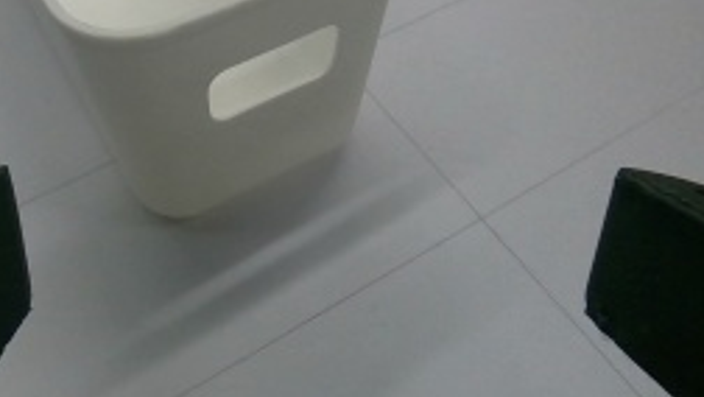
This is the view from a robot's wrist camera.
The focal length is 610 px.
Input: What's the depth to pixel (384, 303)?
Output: 8.1 in
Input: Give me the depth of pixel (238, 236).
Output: 8.3 in
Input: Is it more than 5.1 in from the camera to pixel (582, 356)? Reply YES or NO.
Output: YES
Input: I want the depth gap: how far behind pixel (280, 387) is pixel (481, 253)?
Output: 1.3 in
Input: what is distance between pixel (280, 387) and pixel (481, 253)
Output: 3.3 in
